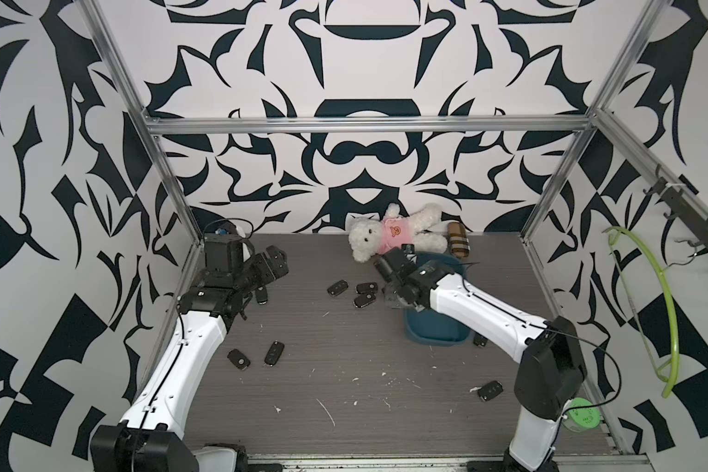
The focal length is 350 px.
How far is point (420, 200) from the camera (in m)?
1.17
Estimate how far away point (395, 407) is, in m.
0.86
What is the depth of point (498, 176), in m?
1.09
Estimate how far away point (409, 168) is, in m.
1.07
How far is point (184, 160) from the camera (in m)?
1.03
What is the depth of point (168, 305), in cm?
110.5
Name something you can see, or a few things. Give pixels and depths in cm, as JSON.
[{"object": "black key fob edge", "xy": [361, 288], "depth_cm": 106.5}, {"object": "black key fob near base", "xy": [488, 393], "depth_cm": 86.6}, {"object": "brown plaid cylinder toy", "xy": [459, 244], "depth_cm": 116.4}, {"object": "aluminium frame post", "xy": [172, 179], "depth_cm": 105.6}, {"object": "black key fob tilted", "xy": [336, 288], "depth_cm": 106.2}]
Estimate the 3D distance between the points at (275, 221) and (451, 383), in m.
0.77
